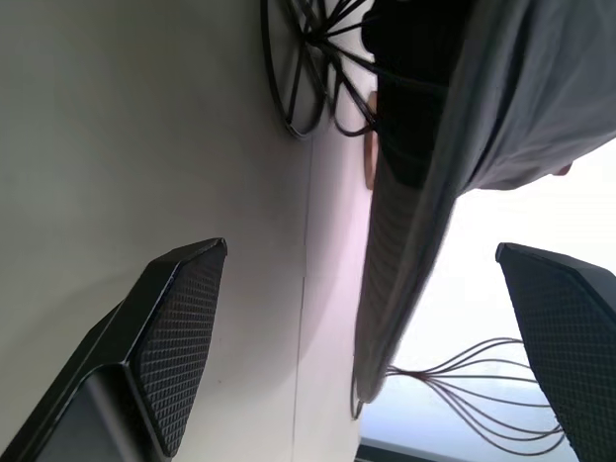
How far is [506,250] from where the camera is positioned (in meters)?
0.102

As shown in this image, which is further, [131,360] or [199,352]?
[199,352]

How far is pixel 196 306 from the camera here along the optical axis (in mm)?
80

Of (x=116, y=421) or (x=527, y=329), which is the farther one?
(x=527, y=329)

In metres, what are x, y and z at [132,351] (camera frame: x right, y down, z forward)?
(-0.026, 0.018, 0.057)

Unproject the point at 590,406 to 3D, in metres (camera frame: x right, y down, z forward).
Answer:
(0.050, 0.031, 0.069)

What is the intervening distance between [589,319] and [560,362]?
0.013 metres

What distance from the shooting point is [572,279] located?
7.4 centimetres

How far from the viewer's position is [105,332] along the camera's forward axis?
60 mm

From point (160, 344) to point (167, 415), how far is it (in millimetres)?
14

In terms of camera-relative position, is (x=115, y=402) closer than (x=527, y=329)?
Yes

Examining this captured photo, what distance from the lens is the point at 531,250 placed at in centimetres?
9.3

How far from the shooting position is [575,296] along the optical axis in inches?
2.86

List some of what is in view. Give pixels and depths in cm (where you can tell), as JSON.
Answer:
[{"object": "raised brim", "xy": [415, 229]}, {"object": "hat stand", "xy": [321, 37], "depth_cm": 22.8}]

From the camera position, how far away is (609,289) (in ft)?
0.230

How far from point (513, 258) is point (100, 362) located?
0.093 metres

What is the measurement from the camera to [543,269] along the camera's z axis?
84 mm
